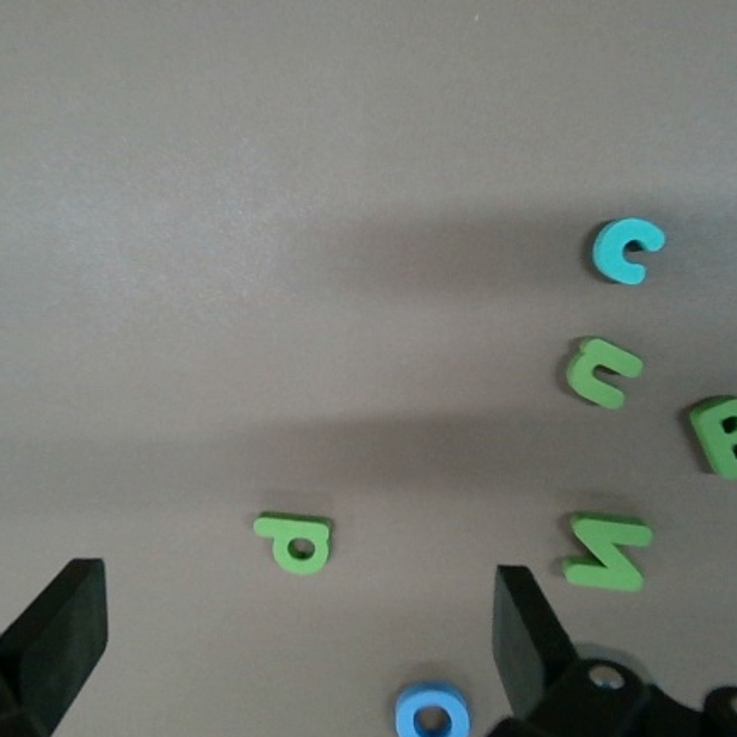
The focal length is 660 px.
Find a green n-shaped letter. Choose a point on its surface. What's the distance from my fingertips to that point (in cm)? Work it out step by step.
Where the fingertips would meet: at (300, 597), depth ≈ 16.4 cm
Green n-shaped letter: at (603, 535), depth ≈ 27.1 cm
Forward = object depth - fingertip depth = 27.1 - 16.4 = 10.7 cm
Right of the fingertips ≈ 11.8 cm
Down from the fingertips ≈ 1.5 cm
Distance = √(forward² + right² + down²) = √(10.7² + 11.8² + 1.5²) = 16.0 cm
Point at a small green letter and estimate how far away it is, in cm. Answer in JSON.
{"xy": [286, 528], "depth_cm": 28.1}
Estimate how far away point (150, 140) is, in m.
0.27
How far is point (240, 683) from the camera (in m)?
0.30
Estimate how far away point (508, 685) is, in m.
0.14
